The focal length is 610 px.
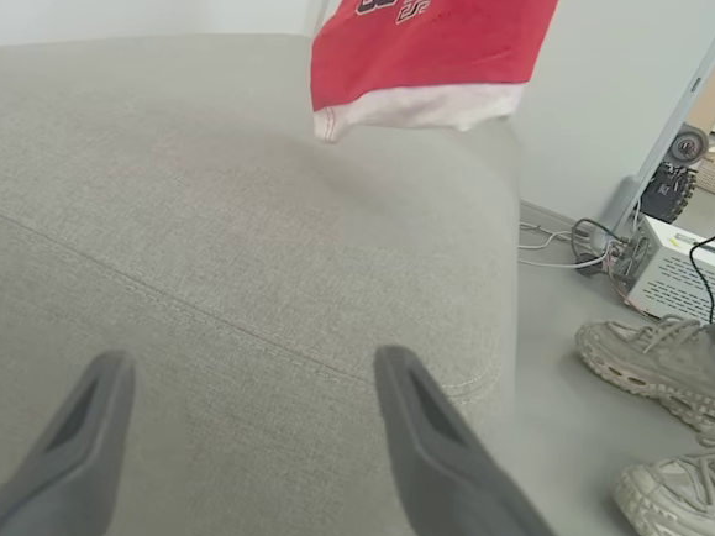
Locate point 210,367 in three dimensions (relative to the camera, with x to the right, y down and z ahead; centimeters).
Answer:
(-7.3, 5.0, 29.6)

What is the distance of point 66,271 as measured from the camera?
30.5 cm

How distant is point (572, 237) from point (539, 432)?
86.8cm

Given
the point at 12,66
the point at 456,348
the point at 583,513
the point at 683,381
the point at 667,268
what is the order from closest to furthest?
1. the point at 456,348
2. the point at 12,66
3. the point at 583,513
4. the point at 683,381
5. the point at 667,268

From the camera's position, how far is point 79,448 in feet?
0.260

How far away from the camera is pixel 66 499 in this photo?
7.3cm

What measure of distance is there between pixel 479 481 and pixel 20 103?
42.7 cm

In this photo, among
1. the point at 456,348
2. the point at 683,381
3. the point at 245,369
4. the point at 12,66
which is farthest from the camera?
the point at 683,381

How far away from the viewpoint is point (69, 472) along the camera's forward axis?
7.5cm

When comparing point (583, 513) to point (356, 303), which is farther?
point (583, 513)

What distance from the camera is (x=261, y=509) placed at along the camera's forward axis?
0.978ft

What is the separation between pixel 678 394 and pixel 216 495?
1.019 meters

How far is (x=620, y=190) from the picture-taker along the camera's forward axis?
5.305 ft

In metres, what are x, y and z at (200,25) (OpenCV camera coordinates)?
(-0.309, -0.481, 1.201)

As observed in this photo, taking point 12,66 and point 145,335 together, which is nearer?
point 145,335

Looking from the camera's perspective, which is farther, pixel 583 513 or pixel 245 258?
pixel 583 513

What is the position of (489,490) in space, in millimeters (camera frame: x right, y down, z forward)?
(16, 27, 73)

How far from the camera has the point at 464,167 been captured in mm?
620

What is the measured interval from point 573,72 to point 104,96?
1.355 meters

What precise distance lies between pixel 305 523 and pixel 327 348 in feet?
0.295

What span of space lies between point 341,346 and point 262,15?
1.340 meters

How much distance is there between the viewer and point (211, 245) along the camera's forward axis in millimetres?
329

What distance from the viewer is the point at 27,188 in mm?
328
